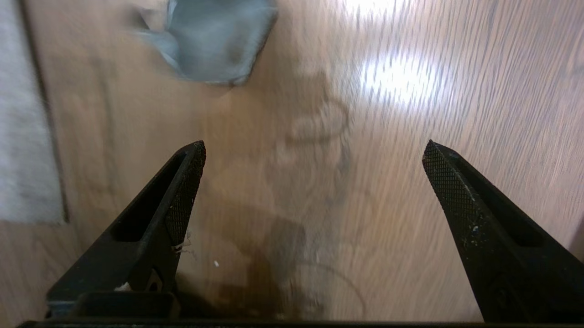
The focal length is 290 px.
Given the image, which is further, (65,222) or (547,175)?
(65,222)

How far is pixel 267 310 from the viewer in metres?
0.572

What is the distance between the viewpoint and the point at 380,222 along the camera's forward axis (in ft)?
1.586

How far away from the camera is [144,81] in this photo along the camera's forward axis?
18.64 inches

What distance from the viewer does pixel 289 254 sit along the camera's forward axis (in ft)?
1.726

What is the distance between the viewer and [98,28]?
1.507ft

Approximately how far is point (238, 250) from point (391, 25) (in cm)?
44.3

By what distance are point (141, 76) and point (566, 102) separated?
0.627 metres

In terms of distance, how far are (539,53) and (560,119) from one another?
9.8cm

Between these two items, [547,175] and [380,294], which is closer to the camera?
[547,175]

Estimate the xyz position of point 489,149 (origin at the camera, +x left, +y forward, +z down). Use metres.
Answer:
(-0.293, 0.426, -0.016)

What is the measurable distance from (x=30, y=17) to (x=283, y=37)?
1.342ft

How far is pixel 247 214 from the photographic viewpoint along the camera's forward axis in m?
0.515

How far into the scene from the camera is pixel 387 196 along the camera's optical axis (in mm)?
468

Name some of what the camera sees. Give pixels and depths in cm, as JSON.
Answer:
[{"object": "rug", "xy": [23, 136], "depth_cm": 52.0}, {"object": "cloth", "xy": [214, 41], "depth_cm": 39.4}]

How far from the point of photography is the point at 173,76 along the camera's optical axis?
0.464 metres

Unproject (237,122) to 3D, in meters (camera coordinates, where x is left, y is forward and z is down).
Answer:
(0.086, 0.470, -0.061)

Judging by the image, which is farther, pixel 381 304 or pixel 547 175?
pixel 381 304
